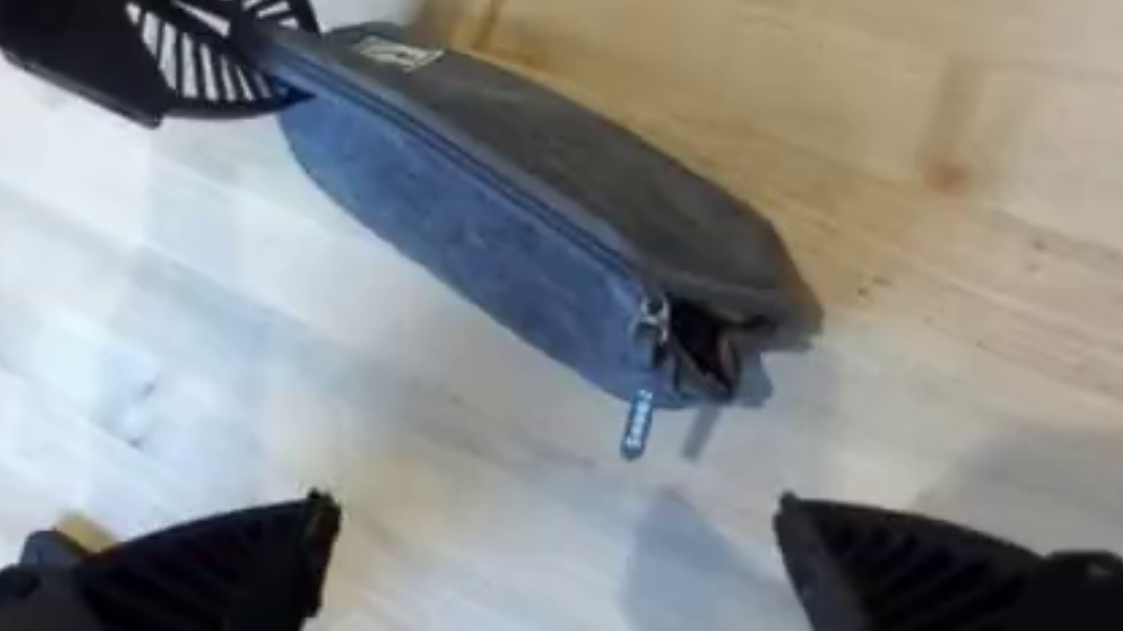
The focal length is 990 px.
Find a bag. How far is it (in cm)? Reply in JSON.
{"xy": [626, 266], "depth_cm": 29.8}
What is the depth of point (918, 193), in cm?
34.7
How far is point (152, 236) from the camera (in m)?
0.49
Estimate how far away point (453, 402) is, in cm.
42.2
